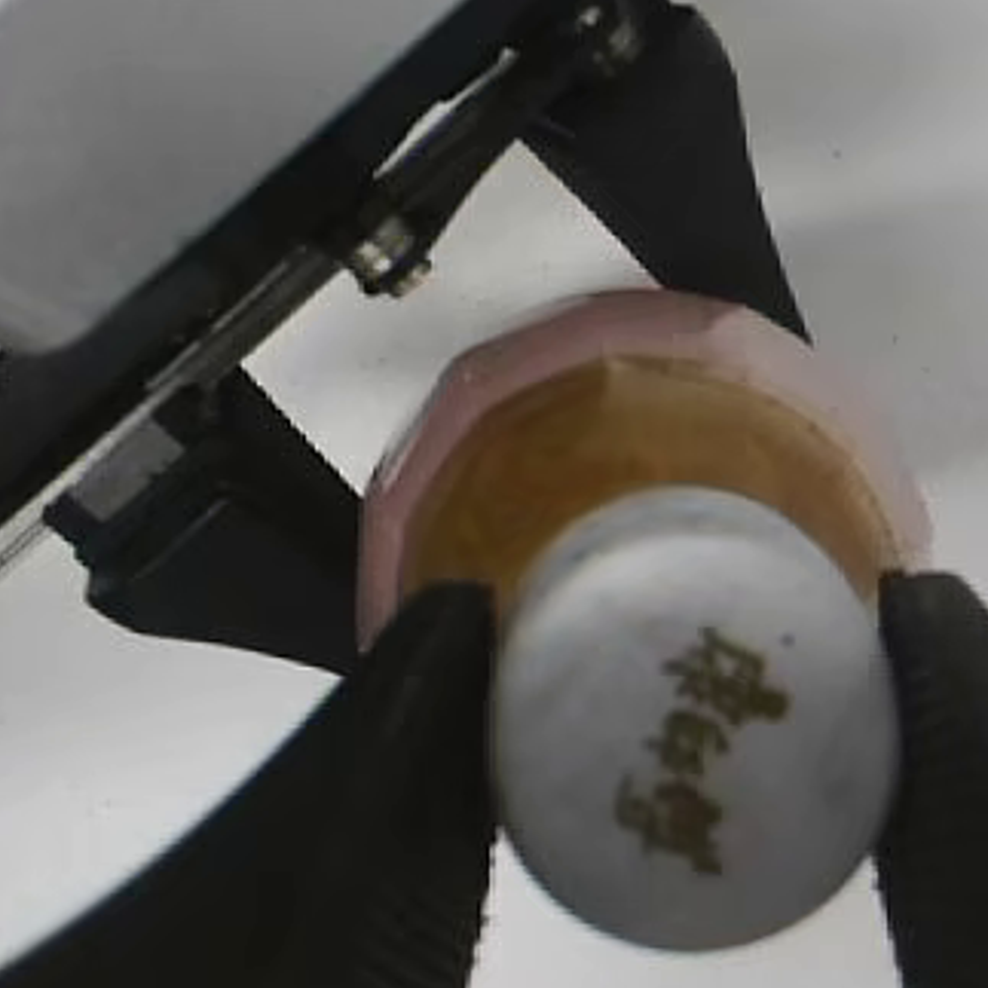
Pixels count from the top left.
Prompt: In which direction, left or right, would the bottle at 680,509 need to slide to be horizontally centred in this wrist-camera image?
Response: Left

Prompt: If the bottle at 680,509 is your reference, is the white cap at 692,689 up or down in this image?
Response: Down

